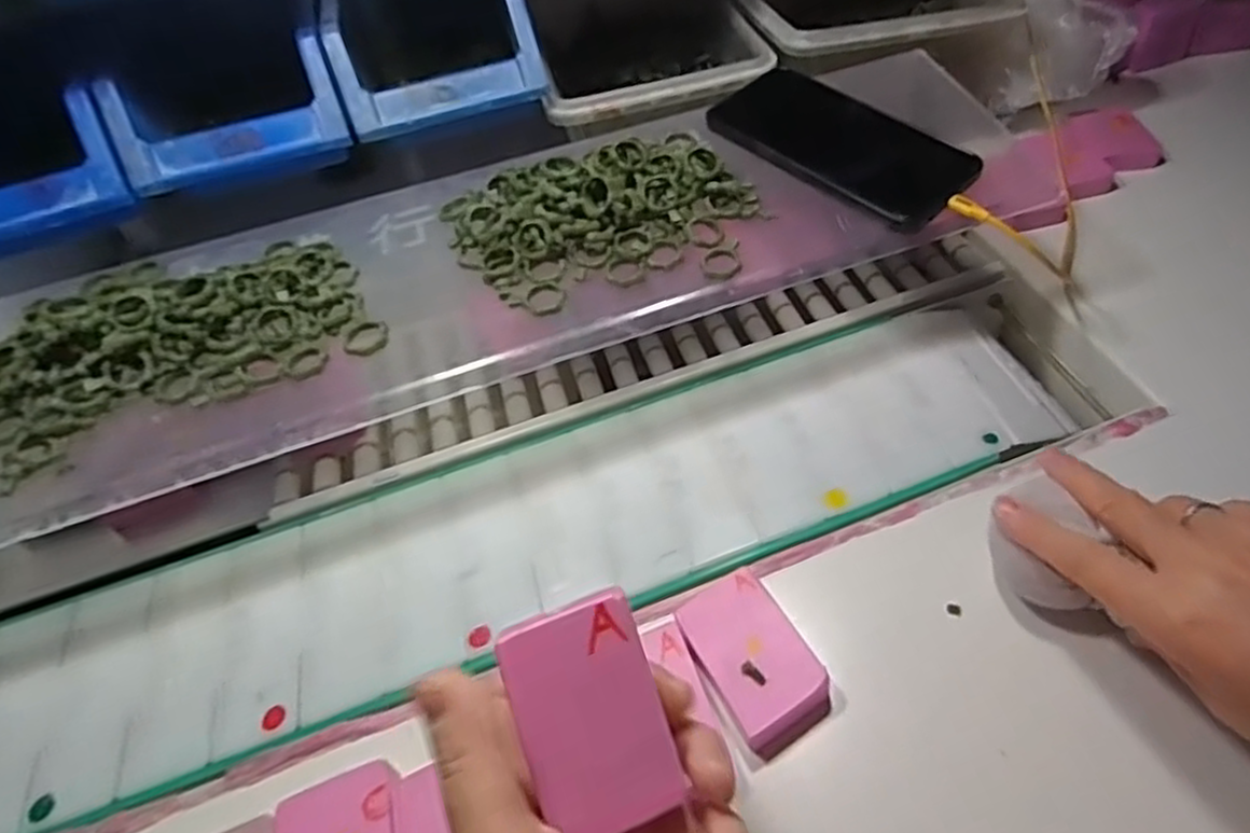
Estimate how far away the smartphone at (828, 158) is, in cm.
47.4
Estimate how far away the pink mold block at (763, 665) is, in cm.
35.5
